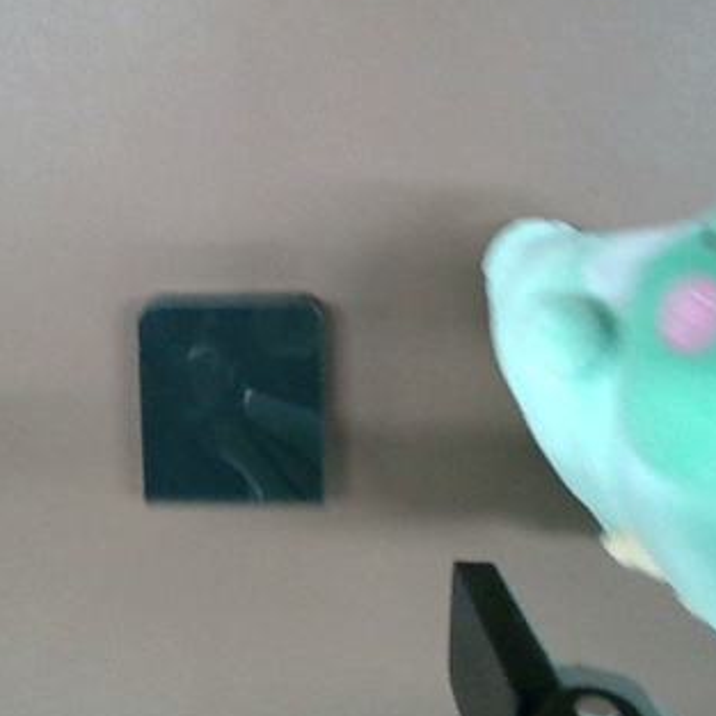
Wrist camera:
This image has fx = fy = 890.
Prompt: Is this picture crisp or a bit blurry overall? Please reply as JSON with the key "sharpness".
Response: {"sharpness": "a bit blurry"}

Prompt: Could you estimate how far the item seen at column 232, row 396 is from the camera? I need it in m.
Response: 0.348 meters.

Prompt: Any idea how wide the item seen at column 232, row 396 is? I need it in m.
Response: 0.075 meters.

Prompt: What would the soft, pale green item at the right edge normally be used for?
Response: Playing with or cuddling

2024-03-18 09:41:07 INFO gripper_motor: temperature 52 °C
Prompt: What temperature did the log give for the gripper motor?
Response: 52 °C

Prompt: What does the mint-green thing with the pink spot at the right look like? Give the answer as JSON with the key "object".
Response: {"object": "plush toy"}

